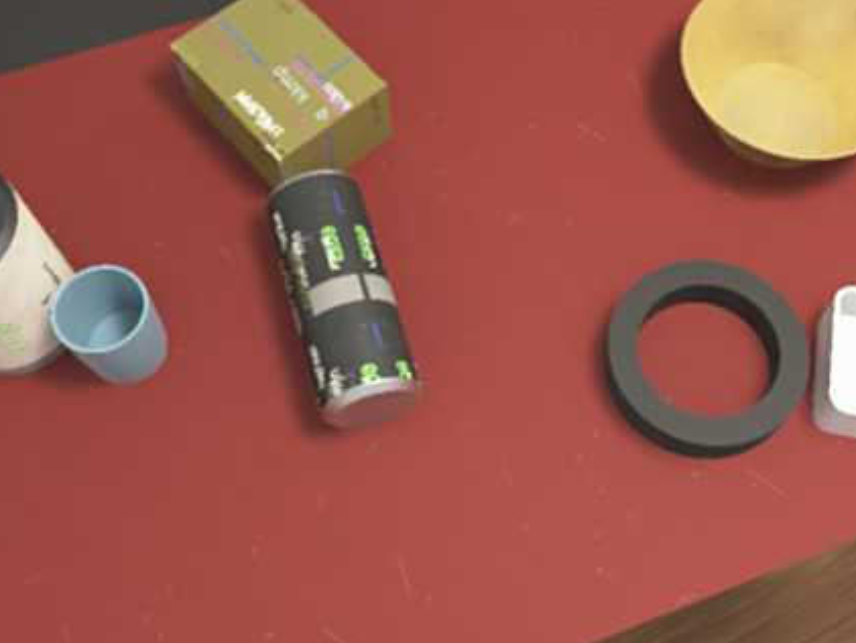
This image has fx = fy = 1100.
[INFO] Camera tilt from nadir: 24 deg
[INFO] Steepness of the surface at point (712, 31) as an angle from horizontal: 62 deg
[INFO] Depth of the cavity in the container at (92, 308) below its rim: 47 millimetres
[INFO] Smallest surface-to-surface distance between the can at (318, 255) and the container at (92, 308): 69 millimetres
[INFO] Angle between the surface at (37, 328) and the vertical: 0 deg
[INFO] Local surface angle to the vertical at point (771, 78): 90 deg
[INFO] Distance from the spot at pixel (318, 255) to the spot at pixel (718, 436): 226 millimetres
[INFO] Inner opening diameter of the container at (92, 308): 45 millimetres
